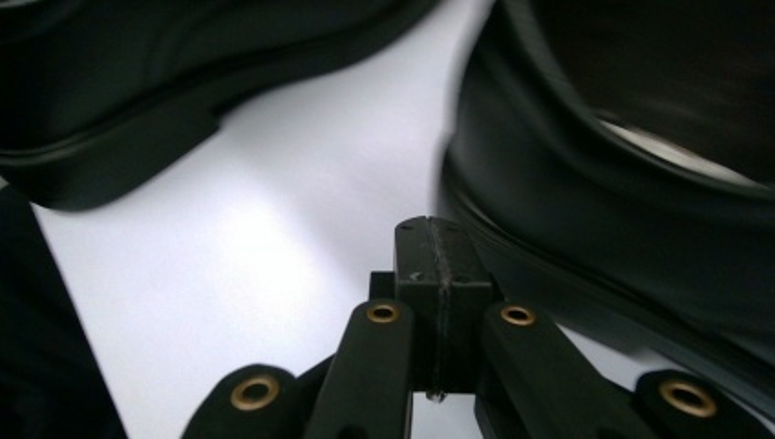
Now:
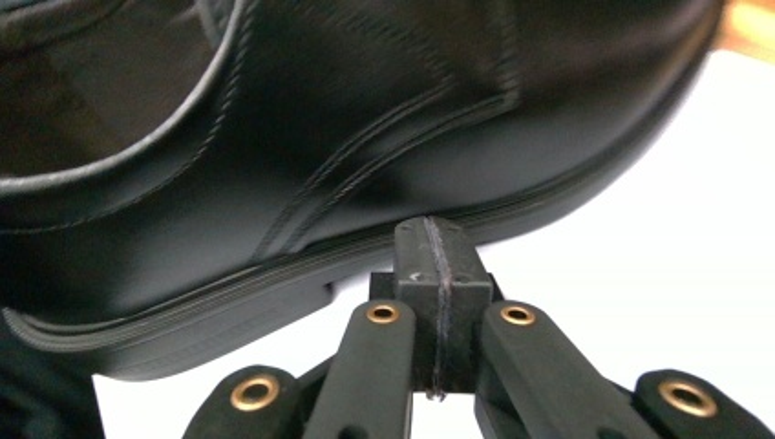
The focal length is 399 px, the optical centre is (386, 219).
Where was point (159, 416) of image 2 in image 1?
[149, 353]
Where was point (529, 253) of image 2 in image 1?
hidden
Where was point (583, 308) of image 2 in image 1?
hidden
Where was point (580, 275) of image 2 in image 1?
hidden
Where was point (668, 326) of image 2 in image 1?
hidden
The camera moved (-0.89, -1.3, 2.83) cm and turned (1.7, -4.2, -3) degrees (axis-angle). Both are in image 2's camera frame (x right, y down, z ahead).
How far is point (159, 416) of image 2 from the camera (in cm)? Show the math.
In image 1: (149, 353)
Lens distortion: small
Corrected for the turn = (149, 353) rotated by (-1.7, 4.2, 3) degrees = (178, 349)
Disparity in y = 349 − 416 = -67 px
Pixels from centre = 349 − 219 = 130 px
Depth = (focal length × move down − pixels from centre × move ahead) ÷ disparity = (399 × (-1.3) − 130 × 2.83) ÷ (-67) = (-518.7 − 367.9) ÷ (-67) = -886.6 ÷ (-67) = 13.2 cm
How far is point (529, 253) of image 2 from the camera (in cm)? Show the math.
In image 1: hidden, so can't triangulate
Estimated depth ≈ 14.3 cm
